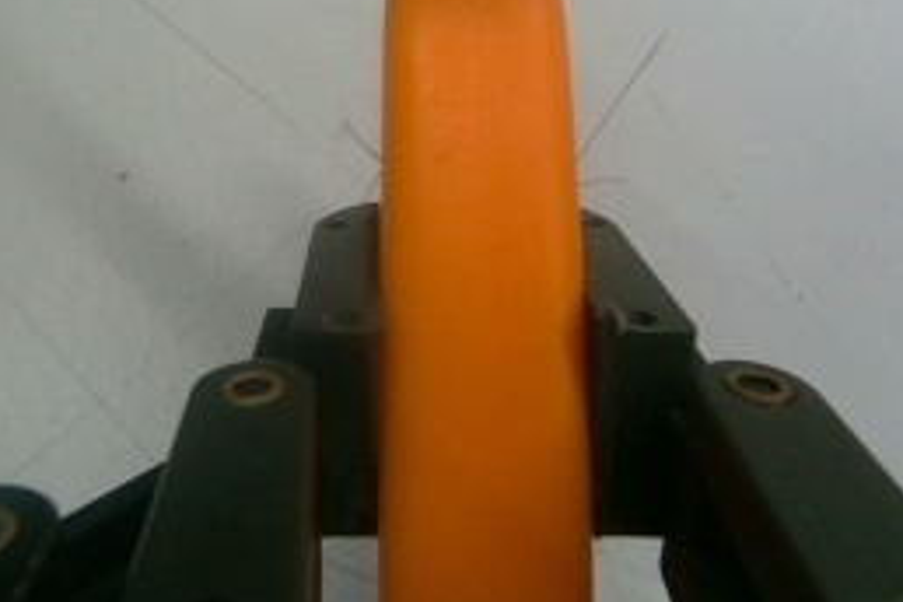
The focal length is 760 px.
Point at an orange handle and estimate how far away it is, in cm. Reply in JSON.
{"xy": [488, 523], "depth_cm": 7.6}
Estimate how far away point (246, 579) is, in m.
0.05
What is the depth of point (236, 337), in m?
0.20
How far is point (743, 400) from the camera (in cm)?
6.8
